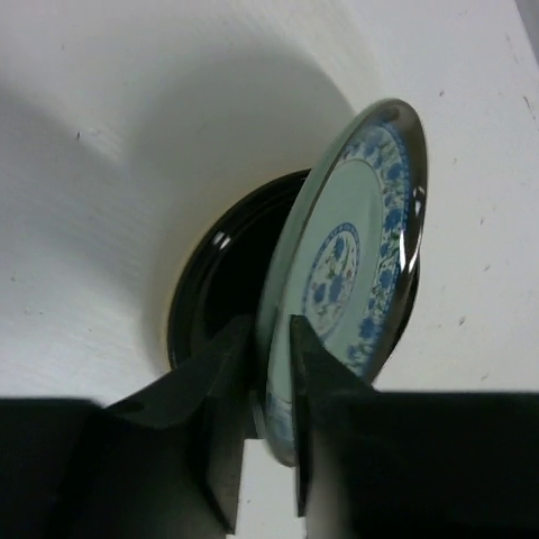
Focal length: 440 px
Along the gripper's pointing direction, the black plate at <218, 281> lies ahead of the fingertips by 1.2 inches.
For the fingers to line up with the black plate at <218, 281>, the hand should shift 0.9 inches left.
